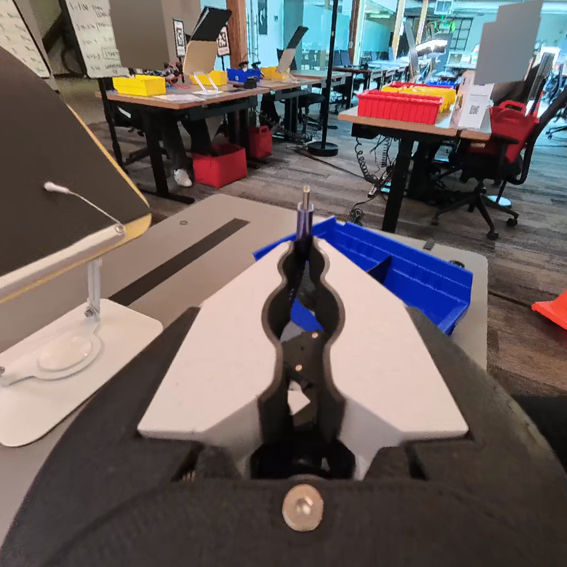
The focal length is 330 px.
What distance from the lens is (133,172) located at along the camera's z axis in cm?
324.1

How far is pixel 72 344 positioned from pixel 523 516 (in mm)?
572

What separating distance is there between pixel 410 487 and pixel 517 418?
2.9 cm

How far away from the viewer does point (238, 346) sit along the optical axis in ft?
0.272

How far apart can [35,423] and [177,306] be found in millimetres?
242

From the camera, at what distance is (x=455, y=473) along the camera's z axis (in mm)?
56

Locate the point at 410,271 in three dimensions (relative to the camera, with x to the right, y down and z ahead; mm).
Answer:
(228, -24, 576)

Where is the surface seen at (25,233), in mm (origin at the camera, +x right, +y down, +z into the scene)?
(-283, -58, 390)

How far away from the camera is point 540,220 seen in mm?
2576

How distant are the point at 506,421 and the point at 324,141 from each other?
13.629ft

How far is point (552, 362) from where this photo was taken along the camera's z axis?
138.4cm

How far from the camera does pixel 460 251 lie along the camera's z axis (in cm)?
75.8

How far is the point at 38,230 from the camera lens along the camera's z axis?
15.73 inches

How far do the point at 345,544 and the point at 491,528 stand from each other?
0.069ft

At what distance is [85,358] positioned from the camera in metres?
0.490

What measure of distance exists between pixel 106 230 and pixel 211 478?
0.440 m

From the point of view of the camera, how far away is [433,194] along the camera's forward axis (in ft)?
8.738

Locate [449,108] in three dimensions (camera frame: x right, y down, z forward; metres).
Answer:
(1.077, -1.135, 2.043)
